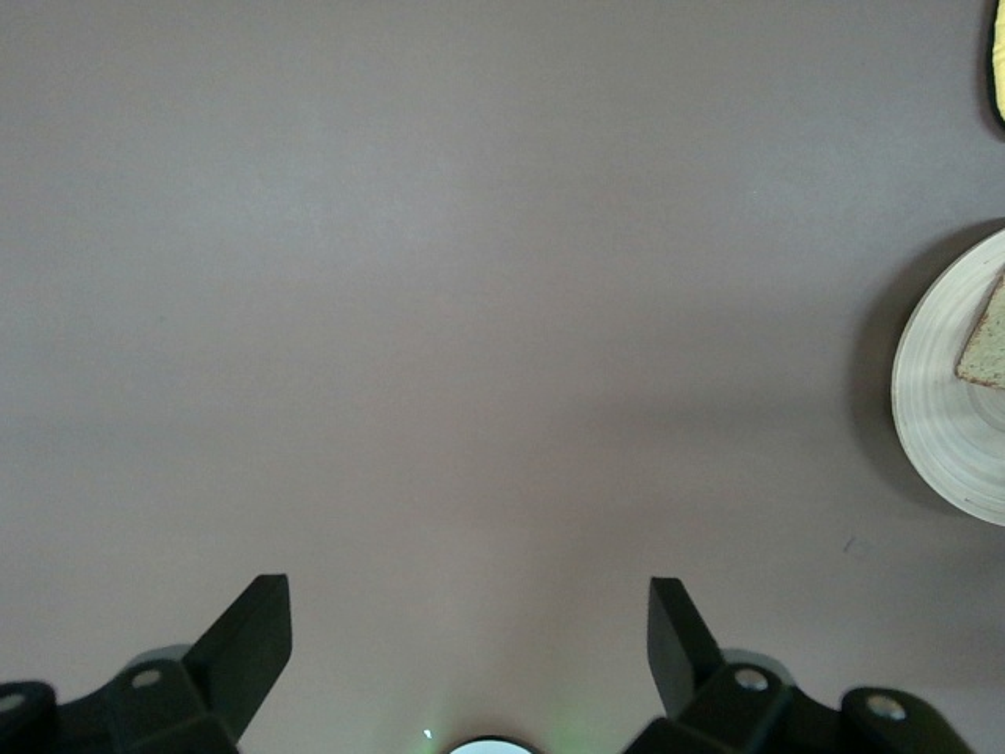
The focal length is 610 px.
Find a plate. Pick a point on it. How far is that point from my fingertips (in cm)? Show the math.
Where the fingertips would meet: pixel (469, 613), depth ≈ 16.4 cm
Plate: pixel (947, 417), depth ≈ 58.5 cm
Ahead = object depth − fingertip depth = 58.5 − 16.4 = 42.1 cm
Right of the fingertips ≈ 43.8 cm
Down from the fingertips ≈ -3.0 cm
Distance = √(ahead² + right² + down²) = √(42.1² + 43.8² + (-3.0)²) = 60.8 cm
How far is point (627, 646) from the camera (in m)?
0.680
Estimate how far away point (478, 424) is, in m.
0.631
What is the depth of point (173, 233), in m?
0.602
